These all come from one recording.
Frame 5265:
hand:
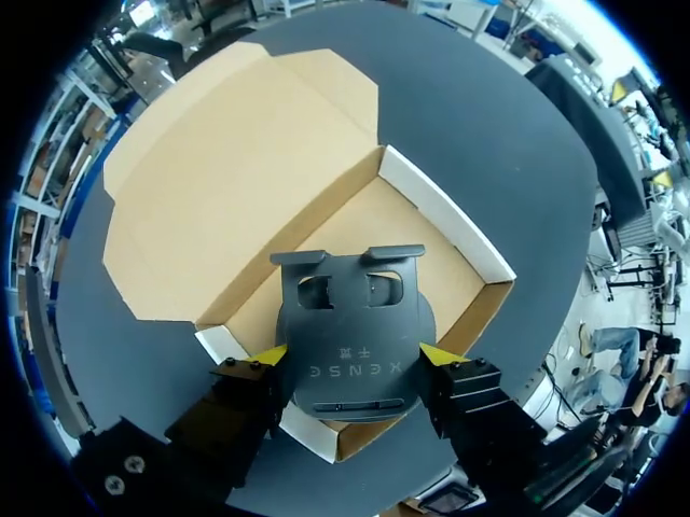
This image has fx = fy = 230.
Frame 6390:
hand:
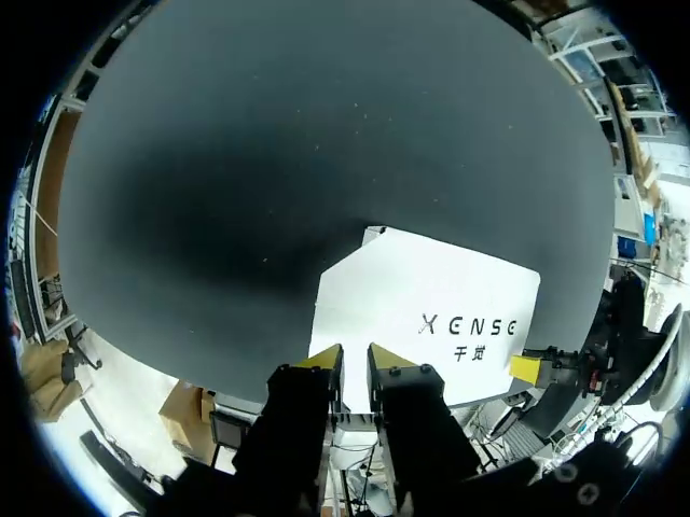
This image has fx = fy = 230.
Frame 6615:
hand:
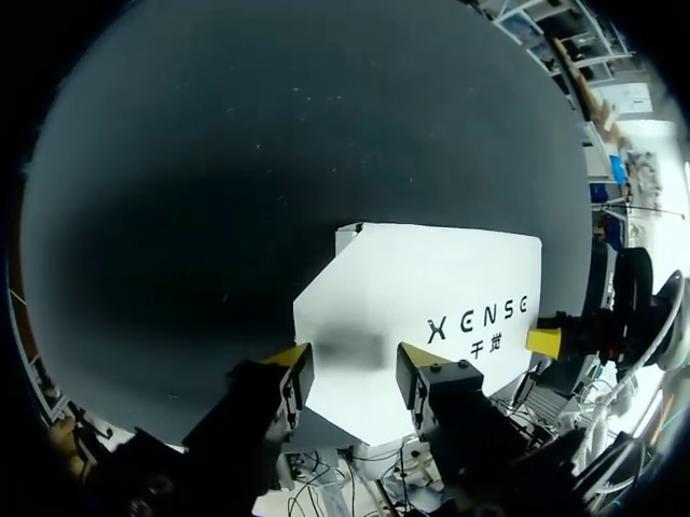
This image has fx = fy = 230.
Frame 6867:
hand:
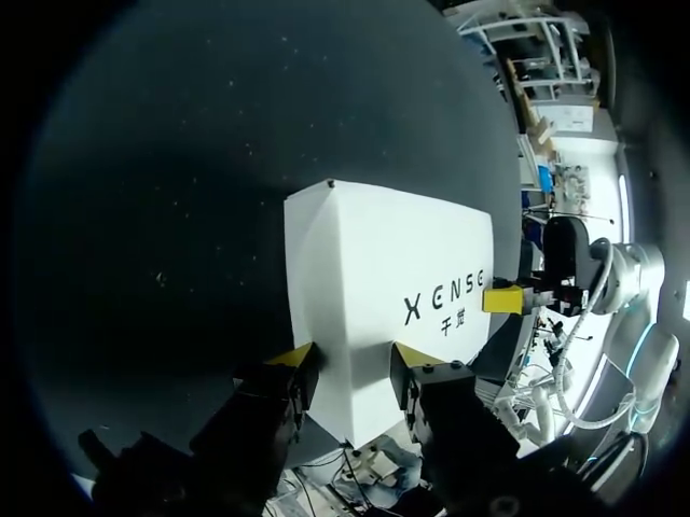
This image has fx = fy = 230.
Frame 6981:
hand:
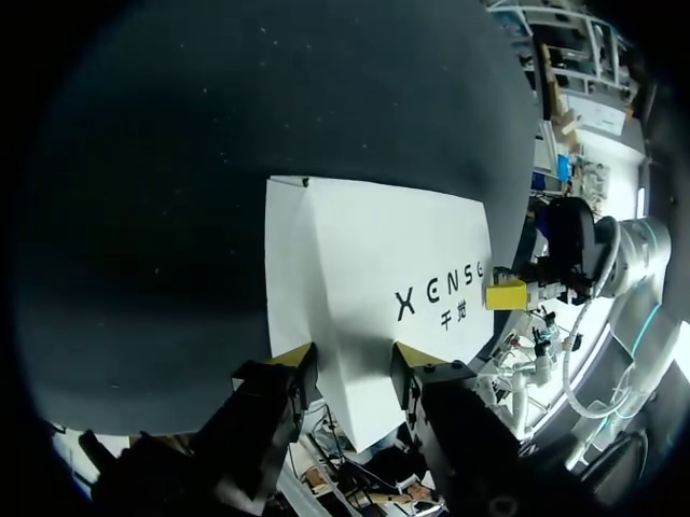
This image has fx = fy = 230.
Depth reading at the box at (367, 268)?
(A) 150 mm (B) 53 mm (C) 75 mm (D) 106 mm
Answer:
(D) 106 mm
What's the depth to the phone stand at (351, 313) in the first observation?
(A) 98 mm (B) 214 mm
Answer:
(A) 98 mm
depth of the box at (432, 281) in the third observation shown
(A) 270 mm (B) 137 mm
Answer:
(B) 137 mm
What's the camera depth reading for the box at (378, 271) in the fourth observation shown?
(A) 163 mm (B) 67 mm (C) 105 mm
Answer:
(C) 105 mm
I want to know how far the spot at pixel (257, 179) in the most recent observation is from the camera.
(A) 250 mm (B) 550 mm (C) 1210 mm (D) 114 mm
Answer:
(D) 114 mm
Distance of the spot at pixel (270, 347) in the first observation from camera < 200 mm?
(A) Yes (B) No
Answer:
(A) Yes
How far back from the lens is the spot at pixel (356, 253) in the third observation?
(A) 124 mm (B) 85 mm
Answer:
(A) 124 mm
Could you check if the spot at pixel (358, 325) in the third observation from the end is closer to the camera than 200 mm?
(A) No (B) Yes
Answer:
(B) Yes
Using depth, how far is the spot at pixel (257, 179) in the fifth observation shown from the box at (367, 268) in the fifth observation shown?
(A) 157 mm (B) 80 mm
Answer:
(B) 80 mm
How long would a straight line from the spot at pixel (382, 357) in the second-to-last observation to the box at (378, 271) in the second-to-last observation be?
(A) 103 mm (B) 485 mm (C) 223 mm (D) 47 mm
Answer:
(D) 47 mm
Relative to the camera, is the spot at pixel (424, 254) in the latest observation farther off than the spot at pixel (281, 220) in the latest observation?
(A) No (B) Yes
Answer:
(B) Yes
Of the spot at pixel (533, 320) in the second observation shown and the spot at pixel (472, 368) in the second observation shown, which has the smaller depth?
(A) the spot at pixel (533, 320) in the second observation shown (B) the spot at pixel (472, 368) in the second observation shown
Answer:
(B) the spot at pixel (472, 368) in the second observation shown
